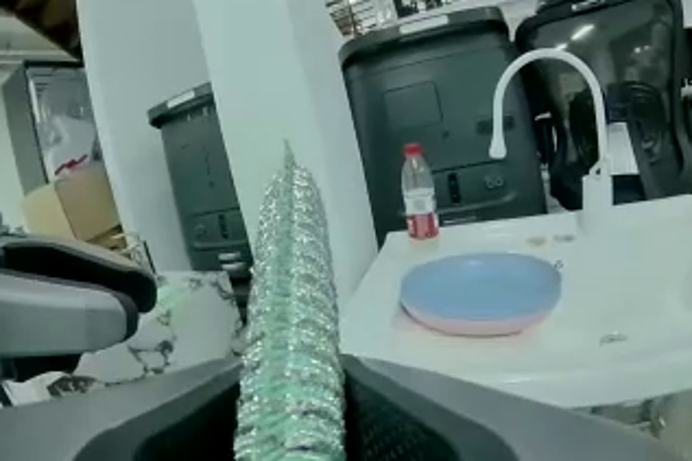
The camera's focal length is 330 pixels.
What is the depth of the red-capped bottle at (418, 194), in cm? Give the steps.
Physical span: about 19.5 cm
Edge pixels: (412, 144), (424, 240)
Span in pixels = sqrt((424 - 412)^2 + (240 - 144)^2) = 97 px
Distance = focal length * physical span / span in pixels = 330 * 19.5 / 97 = 66.3 cm
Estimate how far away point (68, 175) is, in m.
1.178
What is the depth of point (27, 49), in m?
2.549
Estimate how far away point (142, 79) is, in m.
1.290
